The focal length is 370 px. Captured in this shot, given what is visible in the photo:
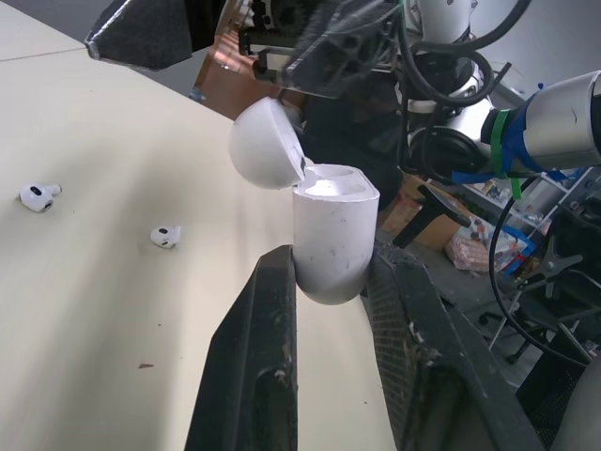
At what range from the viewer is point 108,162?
1.035 feet

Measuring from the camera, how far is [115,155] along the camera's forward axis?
331 mm

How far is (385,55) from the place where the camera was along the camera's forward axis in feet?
0.415

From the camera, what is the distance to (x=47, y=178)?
257 mm

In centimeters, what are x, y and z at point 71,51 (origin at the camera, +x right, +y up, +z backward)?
(-31.3, 24.1, -50.0)

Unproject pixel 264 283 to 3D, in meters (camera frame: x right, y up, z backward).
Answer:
(-0.008, -0.011, -0.078)

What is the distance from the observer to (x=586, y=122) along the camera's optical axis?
0.248m

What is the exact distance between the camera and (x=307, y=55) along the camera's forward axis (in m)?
0.091

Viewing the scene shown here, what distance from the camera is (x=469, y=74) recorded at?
283 millimetres

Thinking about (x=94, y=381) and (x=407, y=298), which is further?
(x=94, y=381)

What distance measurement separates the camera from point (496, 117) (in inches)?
11.80

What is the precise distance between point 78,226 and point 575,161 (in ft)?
1.133

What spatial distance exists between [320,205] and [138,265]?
0.632 ft

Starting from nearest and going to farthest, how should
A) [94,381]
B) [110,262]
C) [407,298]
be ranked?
1. [407,298]
2. [94,381]
3. [110,262]

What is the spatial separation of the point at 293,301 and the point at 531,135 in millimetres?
280

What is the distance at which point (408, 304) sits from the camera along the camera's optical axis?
68mm

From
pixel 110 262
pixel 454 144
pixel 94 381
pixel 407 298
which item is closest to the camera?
pixel 407 298

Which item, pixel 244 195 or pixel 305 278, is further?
pixel 244 195

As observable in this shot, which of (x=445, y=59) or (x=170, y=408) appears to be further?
(x=445, y=59)

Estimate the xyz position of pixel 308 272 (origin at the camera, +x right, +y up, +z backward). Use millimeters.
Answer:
(2, -10, -87)

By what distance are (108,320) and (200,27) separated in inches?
5.91

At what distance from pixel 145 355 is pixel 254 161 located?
0.488ft

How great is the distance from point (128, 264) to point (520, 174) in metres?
0.302
